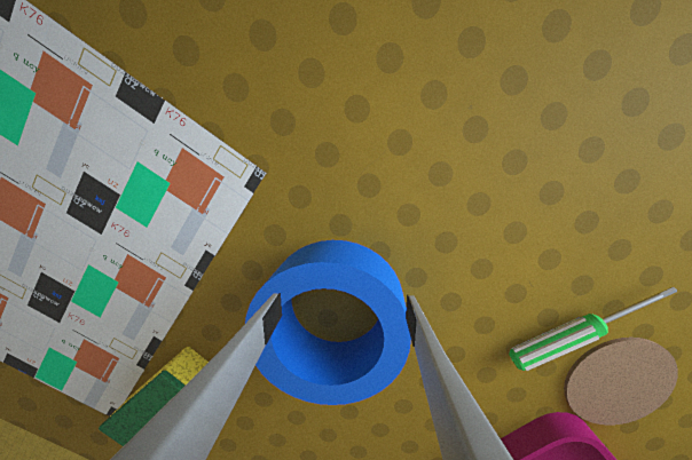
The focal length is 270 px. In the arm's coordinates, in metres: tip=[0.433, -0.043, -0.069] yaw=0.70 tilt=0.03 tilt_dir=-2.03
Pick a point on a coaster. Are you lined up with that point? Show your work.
Coaster: at (620, 381)
Spot straight below the gripper: (348, 283)
Gap right in the image ≈ 0.236 m
Gap up in the image ≈ -0.108 m
Image right, in the arm's axes = (cos(yaw), sin(yaw)) = (cos(0.70), sin(0.70)) = (0.765, 0.644)
Image up, in the arm's axes = (-sin(yaw), cos(yaw)) = (-0.644, 0.765)
Move = gap right * image right + gap up * image up = 0.236 * (0.765, 0.644) + (-0.108) * (-0.644, 0.765) = (0.250, 0.069) m
Goal = tip + move = (0.433, -0.043) + (0.250, 0.069) = (0.683, 0.026) m
Length of the move = sqrt(0.250^2 + 0.069^2) = 0.259 m
Lined up (within 0.02 m)? 0.259 >= 0.02, so no
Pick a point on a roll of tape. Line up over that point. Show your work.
Roll of tape: at (330, 361)
Spot straight below the gripper: (348, 283)
Gap right in the image ≈ -0.017 m
Gap up in the image ≈ -0.079 m
Image right, in the arm's axes = (cos(yaw), sin(yaw)) = (cos(0.70), sin(0.70)) = (0.765, 0.644)
Image up, in the arm's axes = (-sin(yaw), cos(yaw)) = (-0.644, 0.765)
Move = gap right * image right + gap up * image up = -0.017 * (0.765, 0.644) + (-0.079) * (-0.644, 0.765) = (0.038, -0.071) m
Goal = tip + move = (0.433, -0.043) + (0.038, -0.071) = (0.471, -0.114) m
Length of the move = sqrt(0.038^2 + (-0.071)^2) = 0.081 m
Lined up already (within 0.02 m)? 0.081 >= 0.02, so no
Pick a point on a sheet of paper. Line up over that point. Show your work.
Sheet of paper: at (99, 211)
Spot straight below the gripper: (348, 283)
Gap right in the image ≈ -0.197 m
Gap up in the image ≈ 0.033 m
Image right, in the arm's axes = (cos(yaw), sin(yaw)) = (cos(0.70), sin(0.70)) = (0.765, 0.644)
Image up, in the arm's axes = (-sin(yaw), cos(yaw)) = (-0.644, 0.765)
Move = gap right * image right + gap up * image up = -0.197 * (0.765, 0.644) + 0.033 * (-0.644, 0.765) = (-0.172, -0.102) m
Goal = tip + move = (0.433, -0.043) + (-0.172, -0.102) = (0.261, -0.145) m
Length of the move = sqrt((-0.172)^2 + (-0.102)^2) = 0.200 m
Lined up already (within 0.02 m)? 0.200 >= 0.02, so no
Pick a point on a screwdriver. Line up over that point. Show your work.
Screwdriver: at (571, 335)
Spot straight below the gripper: (348, 283)
Gap right in the image ≈ 0.171 m
Gap up in the image ≈ -0.054 m
Image right, in the arm's axes = (cos(yaw), sin(yaw)) = (cos(0.70), sin(0.70)) = (0.765, 0.644)
Image up, in the arm's axes = (-sin(yaw), cos(yaw)) = (-0.644, 0.765)
Move = gap right * image right + gap up * image up = 0.171 * (0.765, 0.644) + (-0.054) * (-0.644, 0.765) = (0.166, 0.069) m
Goal = tip + move = (0.433, -0.043) + (0.166, 0.069) = (0.599, 0.026) m
Length of the move = sqrt(0.166^2 + 0.069^2) = 0.180 m
Lined up already (within 0.02 m)? 0.180 >= 0.02, so no
